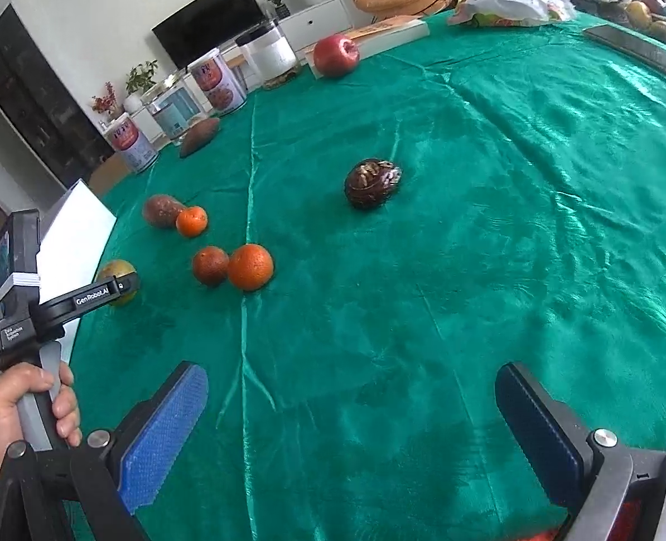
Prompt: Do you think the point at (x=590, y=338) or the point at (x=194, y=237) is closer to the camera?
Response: Pretty sure it's the point at (x=590, y=338).

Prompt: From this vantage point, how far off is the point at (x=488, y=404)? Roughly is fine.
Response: The camera is 14 cm from the point at (x=488, y=404).

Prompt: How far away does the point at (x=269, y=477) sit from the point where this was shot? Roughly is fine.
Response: 16 cm from the camera.

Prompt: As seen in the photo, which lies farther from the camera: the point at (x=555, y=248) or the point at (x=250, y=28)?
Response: Farther: the point at (x=250, y=28)

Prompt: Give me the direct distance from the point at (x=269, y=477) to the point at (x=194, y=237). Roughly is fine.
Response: It's about 25 cm.

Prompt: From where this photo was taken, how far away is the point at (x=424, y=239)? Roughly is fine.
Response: Approximately 22 cm.

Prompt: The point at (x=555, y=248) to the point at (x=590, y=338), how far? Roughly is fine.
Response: Straight line: 6 cm.

